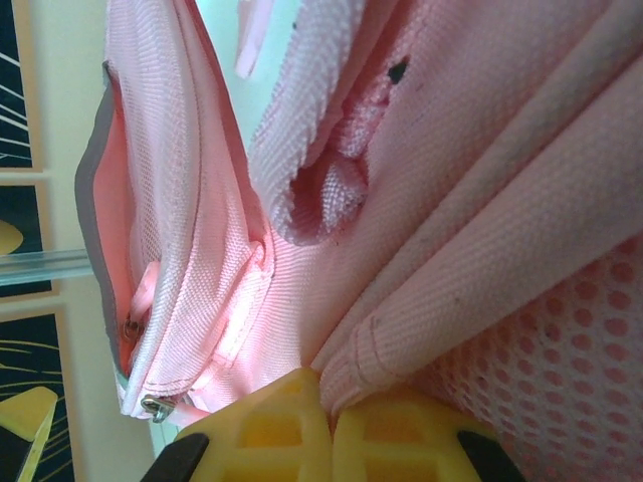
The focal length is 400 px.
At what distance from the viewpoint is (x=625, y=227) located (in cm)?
4.6

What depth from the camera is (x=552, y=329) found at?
2.27 inches

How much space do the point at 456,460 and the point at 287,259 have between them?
0.062 metres

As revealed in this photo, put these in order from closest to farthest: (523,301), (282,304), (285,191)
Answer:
1. (523,301)
2. (285,191)
3. (282,304)

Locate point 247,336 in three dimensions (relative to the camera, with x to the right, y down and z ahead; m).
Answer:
(-0.023, 0.029, 0.125)

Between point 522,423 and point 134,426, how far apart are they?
76.6 cm

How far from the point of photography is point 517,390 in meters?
0.063

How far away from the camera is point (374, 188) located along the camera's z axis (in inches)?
2.98

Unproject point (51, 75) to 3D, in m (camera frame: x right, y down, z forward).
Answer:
(-0.284, -0.179, 0.414)

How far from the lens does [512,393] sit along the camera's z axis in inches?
2.50

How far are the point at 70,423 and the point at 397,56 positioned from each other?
0.795m

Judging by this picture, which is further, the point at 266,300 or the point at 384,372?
the point at 266,300

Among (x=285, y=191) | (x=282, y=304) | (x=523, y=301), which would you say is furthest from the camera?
(x=282, y=304)

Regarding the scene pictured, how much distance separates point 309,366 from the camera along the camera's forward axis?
0.095m

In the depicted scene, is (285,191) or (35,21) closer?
(285,191)

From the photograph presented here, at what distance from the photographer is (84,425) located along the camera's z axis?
2.158ft

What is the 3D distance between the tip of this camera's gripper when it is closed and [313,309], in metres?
0.020

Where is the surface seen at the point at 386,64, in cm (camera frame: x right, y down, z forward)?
(1.1, -3.1, 6.7)

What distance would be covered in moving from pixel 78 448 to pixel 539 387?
30.89 inches

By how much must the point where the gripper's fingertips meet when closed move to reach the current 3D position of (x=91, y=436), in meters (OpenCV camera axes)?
(-0.384, 0.284, 0.561)

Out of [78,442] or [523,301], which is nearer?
[523,301]

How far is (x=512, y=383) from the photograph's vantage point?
0.063 m

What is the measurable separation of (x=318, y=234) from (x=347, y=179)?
1.4cm

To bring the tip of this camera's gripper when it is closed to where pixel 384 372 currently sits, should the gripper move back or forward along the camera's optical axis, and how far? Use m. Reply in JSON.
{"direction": "back", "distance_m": 0.027}

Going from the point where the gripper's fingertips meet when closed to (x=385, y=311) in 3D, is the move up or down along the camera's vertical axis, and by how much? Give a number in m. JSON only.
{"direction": "up", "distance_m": 0.023}

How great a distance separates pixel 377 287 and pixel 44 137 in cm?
55.9

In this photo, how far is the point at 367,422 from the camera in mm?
68
